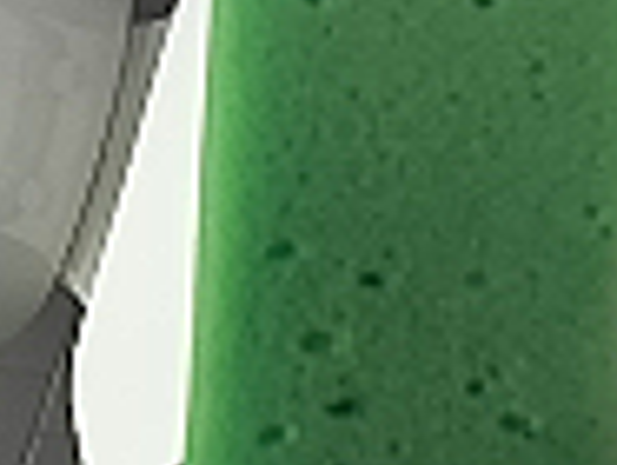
The surface at [82, 255] has a depth from the camera of 456 mm.
The camera sees the surface at [29, 428] at a depth of 691 mm.
Looking through the camera, the surface at [56, 96] is about 409 mm away.
The estimated depth of the surface at [149, 461] from the camera is 261 mm.
The camera is separated from the surface at [162, 295] by 280 mm.
The vector from the surface at [149, 461] to the surface at [9, 328] has a length of 265 mm.
The straight-line distance between the surface at [82, 255] and the surface at [155, 322] is 206 mm.
